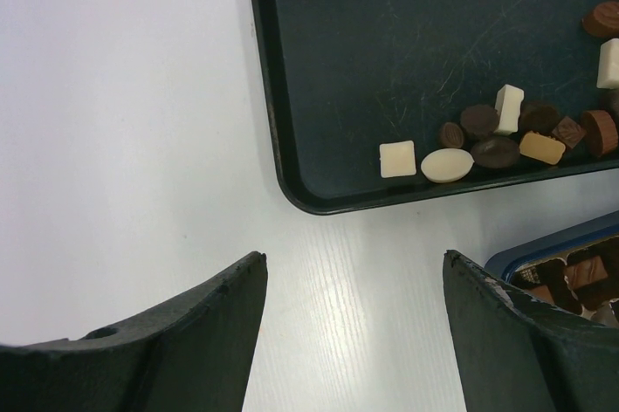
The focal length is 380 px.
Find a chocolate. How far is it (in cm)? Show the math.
Pixel: (495, 152)
Opposite edges: (471, 152), (519, 152)
Size in the image = 519 - 471 = 48 px
True size ~ 3.7 cm
Depth = focal length * true size / size in the image = 380 * 3.7 / 48 = 29.3 cm
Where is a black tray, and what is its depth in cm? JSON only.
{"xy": [379, 65], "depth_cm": 32.1}
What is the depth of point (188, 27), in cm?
34.0
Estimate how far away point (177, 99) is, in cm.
33.8
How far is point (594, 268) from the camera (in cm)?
27.7
